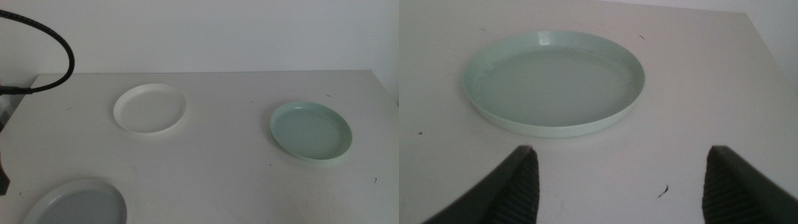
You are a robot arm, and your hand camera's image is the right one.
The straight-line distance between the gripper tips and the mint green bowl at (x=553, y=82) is 305 millimeters.
